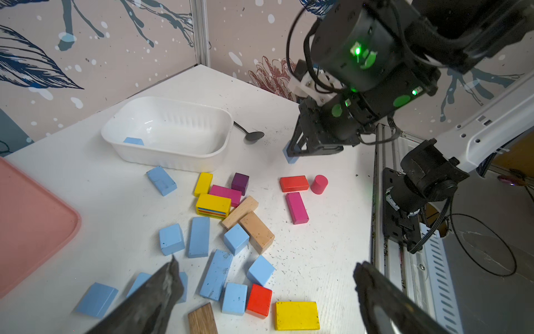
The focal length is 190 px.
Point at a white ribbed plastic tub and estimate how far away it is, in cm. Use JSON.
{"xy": [182, 130], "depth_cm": 48.7}
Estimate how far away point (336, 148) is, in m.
0.27
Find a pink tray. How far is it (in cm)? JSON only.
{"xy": [51, 227], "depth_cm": 29.5}
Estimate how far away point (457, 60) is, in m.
0.15
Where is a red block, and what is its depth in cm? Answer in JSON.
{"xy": [258, 305], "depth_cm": 25.0}
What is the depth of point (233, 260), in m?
0.31
